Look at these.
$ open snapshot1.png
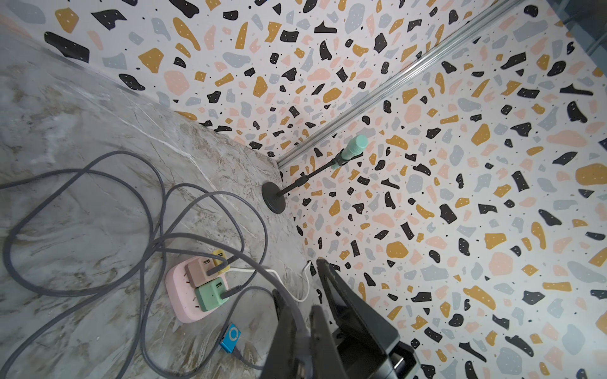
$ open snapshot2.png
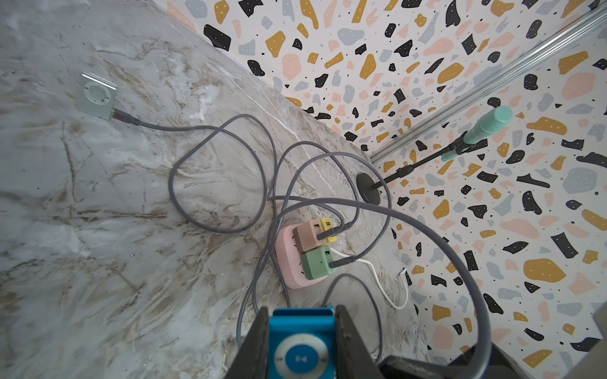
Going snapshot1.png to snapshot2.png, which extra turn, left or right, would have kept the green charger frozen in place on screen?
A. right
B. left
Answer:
A.
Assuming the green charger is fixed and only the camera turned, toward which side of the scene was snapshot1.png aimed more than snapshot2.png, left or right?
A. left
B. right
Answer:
B.
